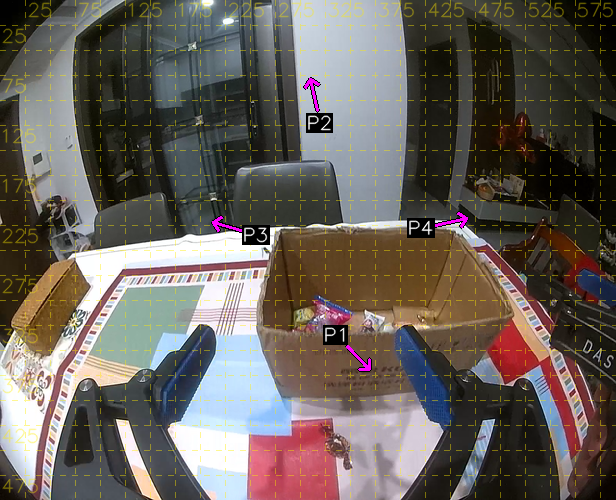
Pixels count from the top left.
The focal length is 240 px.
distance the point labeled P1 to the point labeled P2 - 1.26 m
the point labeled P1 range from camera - 0.19 m
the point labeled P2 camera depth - 0.94 m
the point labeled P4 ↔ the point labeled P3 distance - 2.41 m
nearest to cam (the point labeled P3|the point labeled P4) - the point labeled P3
